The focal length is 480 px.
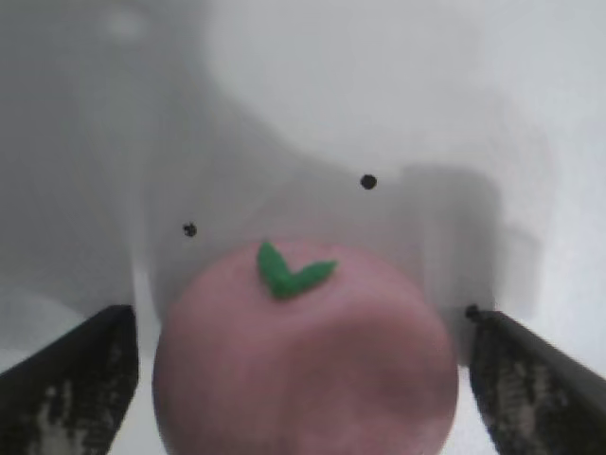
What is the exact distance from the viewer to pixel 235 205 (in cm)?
11.9

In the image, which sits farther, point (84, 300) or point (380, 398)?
point (84, 300)

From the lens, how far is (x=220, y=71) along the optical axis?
0.114 meters

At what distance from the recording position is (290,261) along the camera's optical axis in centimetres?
10.7

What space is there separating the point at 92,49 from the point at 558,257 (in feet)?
0.396

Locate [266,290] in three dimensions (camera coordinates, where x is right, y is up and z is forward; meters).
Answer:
(-0.008, -0.015, 0.102)

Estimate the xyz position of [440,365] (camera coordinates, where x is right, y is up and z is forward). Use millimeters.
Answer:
(28, -31, 102)

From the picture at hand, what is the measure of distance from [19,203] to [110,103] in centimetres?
3.4

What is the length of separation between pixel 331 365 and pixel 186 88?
71 mm

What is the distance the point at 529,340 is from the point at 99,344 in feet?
0.290

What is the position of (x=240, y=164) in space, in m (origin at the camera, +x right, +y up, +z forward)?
(-0.016, 0.013, 0.117)

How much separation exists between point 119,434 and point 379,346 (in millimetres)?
80

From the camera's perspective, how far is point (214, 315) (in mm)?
100

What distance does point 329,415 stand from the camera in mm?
96

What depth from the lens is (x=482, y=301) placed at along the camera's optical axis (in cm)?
12.1

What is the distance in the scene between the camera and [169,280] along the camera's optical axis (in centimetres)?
12.3

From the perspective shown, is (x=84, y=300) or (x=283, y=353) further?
(x=84, y=300)

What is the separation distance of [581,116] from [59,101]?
122 mm

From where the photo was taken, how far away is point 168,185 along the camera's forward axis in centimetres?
11.9

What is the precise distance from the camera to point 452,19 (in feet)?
0.359
